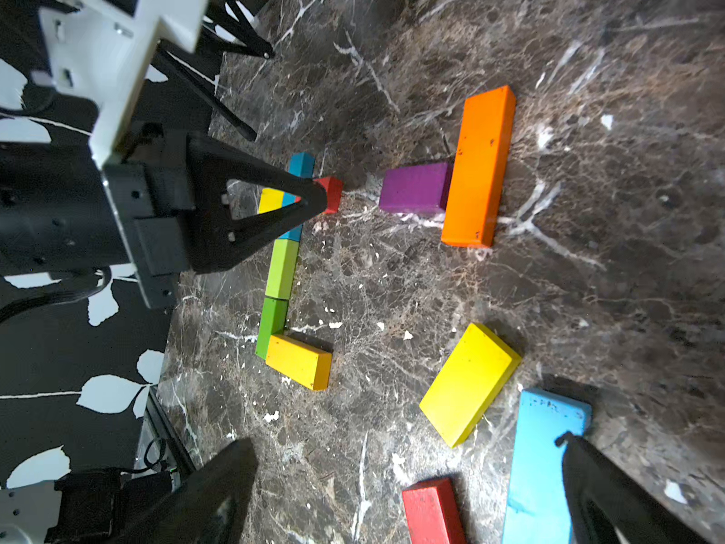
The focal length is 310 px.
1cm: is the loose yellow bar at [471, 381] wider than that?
Yes.

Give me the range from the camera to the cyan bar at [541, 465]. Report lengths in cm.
About 14.0cm.

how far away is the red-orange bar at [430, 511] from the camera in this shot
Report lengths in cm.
About 17.4cm.

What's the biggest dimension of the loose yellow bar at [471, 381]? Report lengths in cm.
About 6.3cm.

